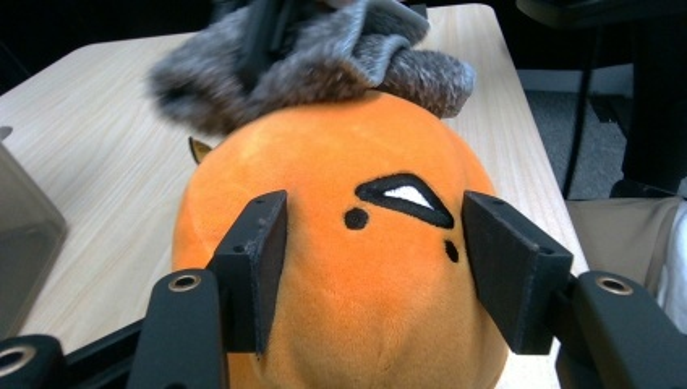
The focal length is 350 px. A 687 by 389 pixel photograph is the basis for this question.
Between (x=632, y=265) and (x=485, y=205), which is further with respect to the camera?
(x=632, y=265)

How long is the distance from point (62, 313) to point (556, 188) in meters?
0.289

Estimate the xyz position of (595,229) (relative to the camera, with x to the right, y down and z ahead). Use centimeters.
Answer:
(20.0, 2.8, 27.8)

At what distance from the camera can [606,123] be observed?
1.227 meters

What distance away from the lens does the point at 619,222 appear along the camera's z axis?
0.919 feet

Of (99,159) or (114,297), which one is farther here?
(99,159)

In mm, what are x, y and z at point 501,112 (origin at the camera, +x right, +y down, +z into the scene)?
(118, -61, 262)

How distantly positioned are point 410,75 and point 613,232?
24.6cm

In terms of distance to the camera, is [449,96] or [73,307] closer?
[449,96]

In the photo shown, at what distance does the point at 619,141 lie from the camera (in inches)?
45.63

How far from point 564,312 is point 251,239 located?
0.063 metres

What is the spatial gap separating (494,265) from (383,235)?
1.09 inches

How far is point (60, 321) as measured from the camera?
7.45 inches

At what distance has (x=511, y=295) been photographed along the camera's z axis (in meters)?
0.075

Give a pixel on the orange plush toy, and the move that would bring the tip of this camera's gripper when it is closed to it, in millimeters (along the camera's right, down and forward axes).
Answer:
(324, 162), offset (-15, -17, -11)

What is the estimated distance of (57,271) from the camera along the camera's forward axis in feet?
0.709

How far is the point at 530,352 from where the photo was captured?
74 mm

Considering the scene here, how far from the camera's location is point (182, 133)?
309mm
